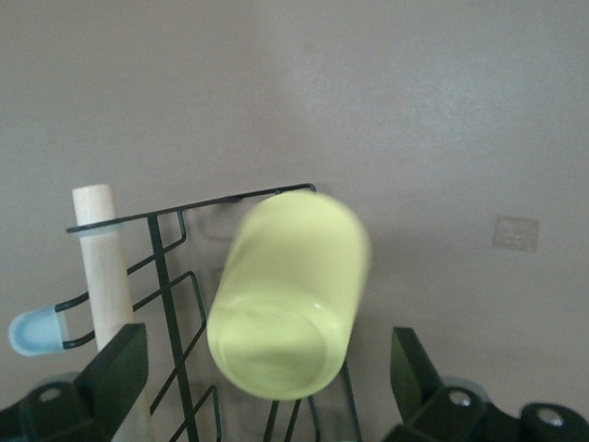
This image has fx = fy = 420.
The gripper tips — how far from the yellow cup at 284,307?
roughly 15 millimeters

